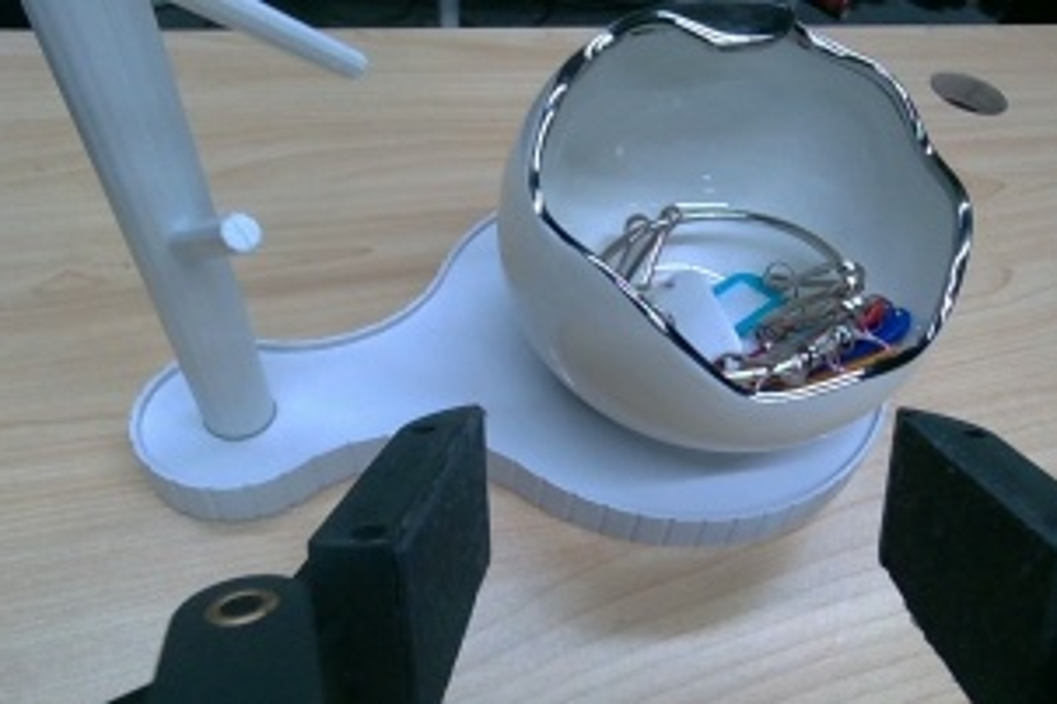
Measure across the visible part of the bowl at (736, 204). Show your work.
Actual span ≈ 12.1 cm
Edges: (533, 108), (921, 352)
Span in the image = √((921 − 533)² + (352 − 108)²) = 458 px
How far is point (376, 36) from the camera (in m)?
0.394
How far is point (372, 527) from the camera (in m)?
0.073
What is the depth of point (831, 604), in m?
0.234
